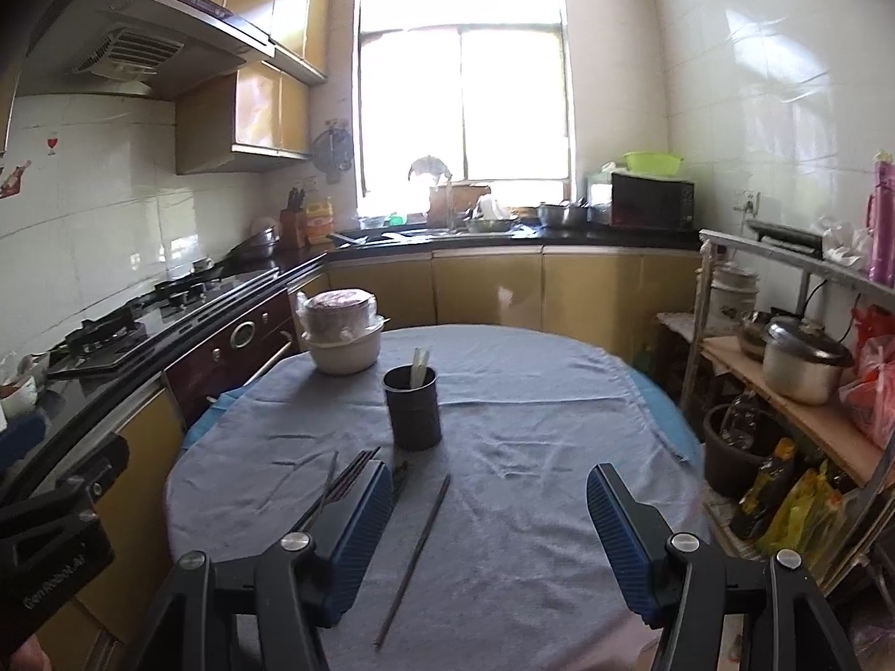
Q1. How much distance separates the camera from the grey cloth located at <515, 623>? Tell me briefly.
A1. Somewhere near 291 mm.

Q2. Before I do anything, I need to know how wide the black cup located at <412, 409> is. Tell me briefly.
A2. The black cup located at <412, 409>: about 69 mm.

Q3. Along whichever side is longest, how long is the black cup located at <412, 409>? Tell me briefly.
A3. Looks like 125 mm.

